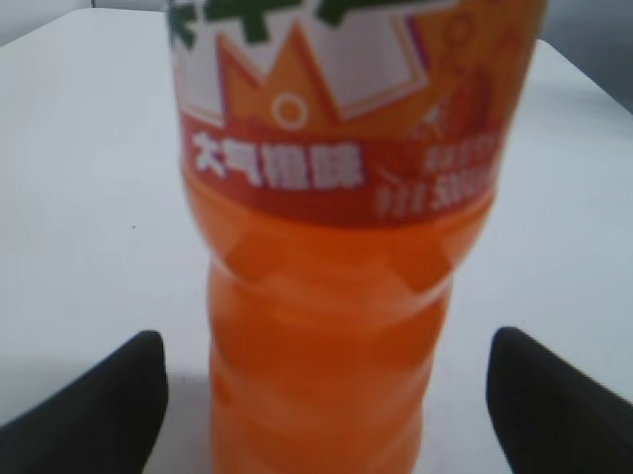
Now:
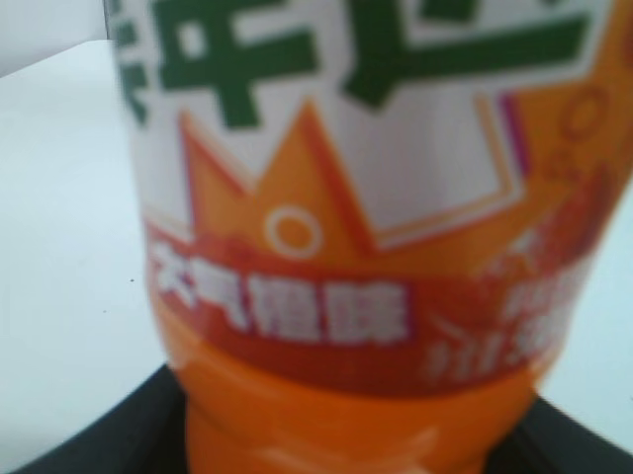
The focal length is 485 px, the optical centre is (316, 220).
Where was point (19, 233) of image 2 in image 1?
[29, 193]
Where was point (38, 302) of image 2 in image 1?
[55, 251]
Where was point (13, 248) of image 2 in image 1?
[26, 206]
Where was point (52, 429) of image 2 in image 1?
[82, 350]
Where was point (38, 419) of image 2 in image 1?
[68, 344]
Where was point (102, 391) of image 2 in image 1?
[122, 319]
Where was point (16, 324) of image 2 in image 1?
[38, 269]
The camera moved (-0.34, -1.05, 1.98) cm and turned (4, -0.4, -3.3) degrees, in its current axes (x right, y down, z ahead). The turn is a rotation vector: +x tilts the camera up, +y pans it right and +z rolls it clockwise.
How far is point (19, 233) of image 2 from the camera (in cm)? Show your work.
In image 1: (29, 193)
Lens distortion: small
With the camera's turn undone = (29, 193) rotated by (-4, 0.4, 3.3) degrees = (35, 211)
Shift in y = 211 - 233 = -22 px
Pixels from centre = 211 - 220 = -9 px
Depth = (focal length * move down - pixels from centre * move ahead) / shift = (485 * (-1.05) - (-9) * 1.98) / (-22) = (-509.25 - (-17.82)) / (-22) = -491.43 / (-22) = 22.3 cm
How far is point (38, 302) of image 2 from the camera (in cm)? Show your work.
In image 1: (55, 251)
Lens distortion: small
With the camera's turn undone = (55, 251) rotated by (-4, 0.4, 3.3) degrees = (56, 270)
Shift in y = 270 - 302 = -32 px
Pixels from centre = 270 - 220 = 50 px
Depth = (focal length * move down - pixels from centre * move ahead) / shift = (485 * (-1.05) - 50 * 1.98) / (-32) = (-509.25 - 99) / (-32) = -608.25 / (-32) = 19.0 cm
